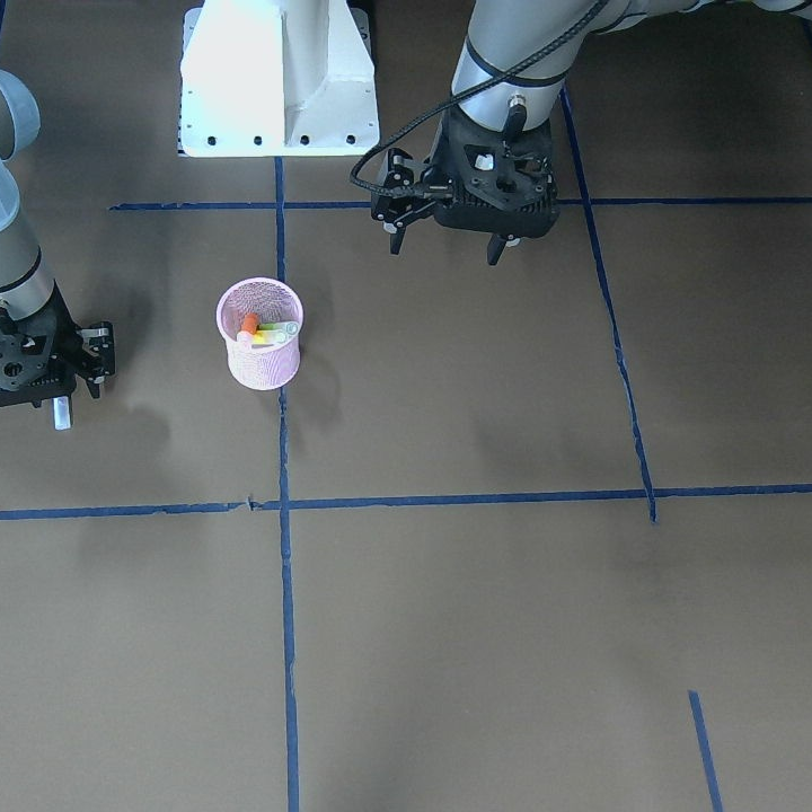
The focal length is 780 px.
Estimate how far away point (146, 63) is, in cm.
108.4
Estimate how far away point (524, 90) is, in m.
0.525
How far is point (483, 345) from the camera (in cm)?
92.5
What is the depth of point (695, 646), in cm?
79.3
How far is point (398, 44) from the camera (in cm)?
112.4
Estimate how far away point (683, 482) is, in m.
0.865
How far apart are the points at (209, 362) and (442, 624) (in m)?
0.391
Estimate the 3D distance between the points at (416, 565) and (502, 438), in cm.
18.0
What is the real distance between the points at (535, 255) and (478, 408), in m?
0.230
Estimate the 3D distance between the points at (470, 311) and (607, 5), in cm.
48.3
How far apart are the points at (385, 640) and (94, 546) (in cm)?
31.5
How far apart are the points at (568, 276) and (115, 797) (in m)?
0.762
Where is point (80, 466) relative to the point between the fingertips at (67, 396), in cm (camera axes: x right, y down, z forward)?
1.7, 7.6, -0.7
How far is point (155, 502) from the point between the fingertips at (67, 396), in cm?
15.3
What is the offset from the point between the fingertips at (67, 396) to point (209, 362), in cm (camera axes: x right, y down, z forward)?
14.6, -4.0, 5.4
